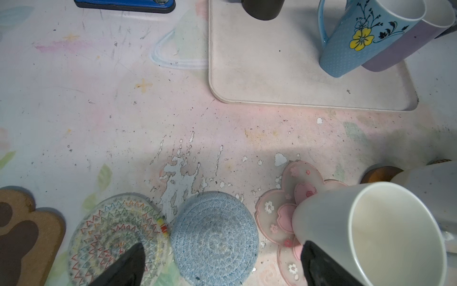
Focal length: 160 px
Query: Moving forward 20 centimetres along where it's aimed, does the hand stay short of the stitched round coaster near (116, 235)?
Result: No
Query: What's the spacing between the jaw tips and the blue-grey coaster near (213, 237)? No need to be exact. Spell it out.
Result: Eleven centimetres
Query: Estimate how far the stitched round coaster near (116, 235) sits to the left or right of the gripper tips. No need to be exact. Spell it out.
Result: Left twelve centimetres
